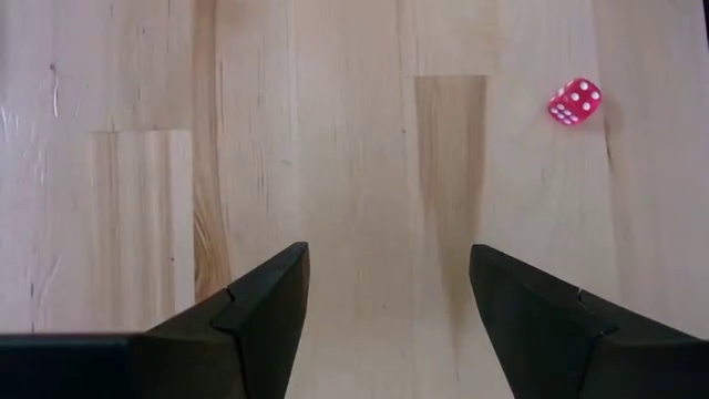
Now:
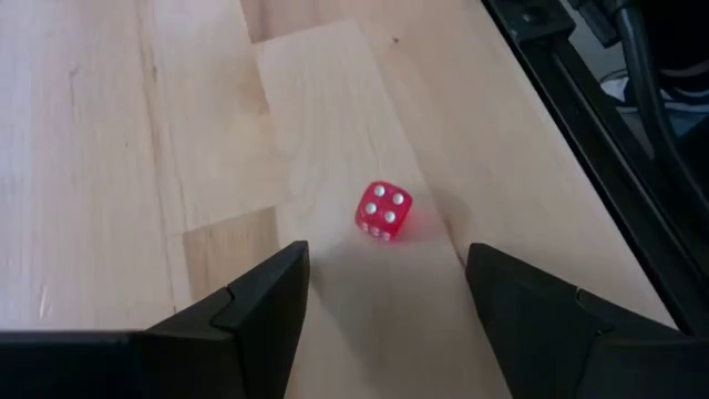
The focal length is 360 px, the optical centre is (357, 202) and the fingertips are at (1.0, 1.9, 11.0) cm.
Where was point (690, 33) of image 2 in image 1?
out of view
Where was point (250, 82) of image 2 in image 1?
out of view
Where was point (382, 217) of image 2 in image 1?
[580, 105]
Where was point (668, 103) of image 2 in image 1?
out of view
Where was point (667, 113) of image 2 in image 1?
out of view
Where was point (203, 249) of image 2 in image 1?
[429, 96]
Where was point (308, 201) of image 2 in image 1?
[514, 79]
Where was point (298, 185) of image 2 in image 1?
[508, 64]
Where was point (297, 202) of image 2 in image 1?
[505, 77]
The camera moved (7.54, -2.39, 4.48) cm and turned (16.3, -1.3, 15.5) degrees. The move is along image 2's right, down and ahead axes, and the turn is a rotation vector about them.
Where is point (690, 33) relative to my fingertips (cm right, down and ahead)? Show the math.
In image 1: out of view, so can't triangulate
Depth by eye ≈ 9.8 cm
Right of the camera = (x - centre x) × depth / focal length = (690 - 357) × 9.8 / 360 = 9.1 cm
Down from the camera = (y - centre y) × depth / focal length = (33 - 202) × 9.8 / 360 = -4.6 cm
From the fingertips = (right, down, depth) - fingertips = (9.1, -4.6, 9.8) - (1.0, 1.9, 11.0) = (8.1, -6.5, -1.2) cm
Between the fingers? no
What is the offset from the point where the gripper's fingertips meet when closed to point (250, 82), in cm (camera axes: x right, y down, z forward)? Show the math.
In image 1: out of view, so can't triangulate
Depth by eye ≈ 13.5 cm
Right of the camera = (x - centre x) × depth / focal length = (250 - 357) × 13.5 / 360 = -4.0 cm
Down from the camera = (y - centre y) × depth / focal length = (82 - 202) × 13.5 / 360 = -4.5 cm
From the fingertips = (right, down, depth) - fingertips = (-4.0, -4.5, 13.5) - (1.0, 1.9, 11.0) = (-5.0, -6.4, 2.5) cm
Between the fingers? no
